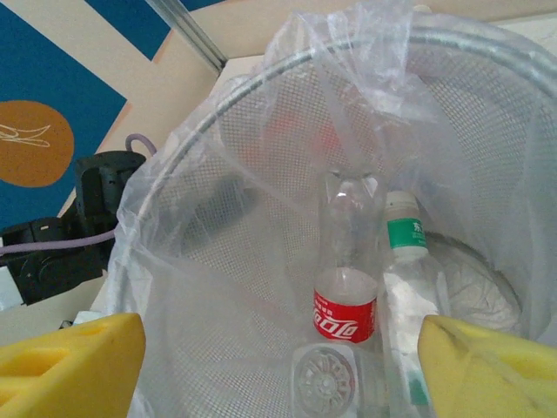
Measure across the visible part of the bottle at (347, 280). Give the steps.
Actual span ≈ 15.3 cm
Edges: (344, 341), (354, 172)
Apparent span = √((354 − 344)² + (341 − 172)²) = 169 px
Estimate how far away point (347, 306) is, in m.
0.30
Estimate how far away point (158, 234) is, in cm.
24.1
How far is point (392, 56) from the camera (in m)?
0.19
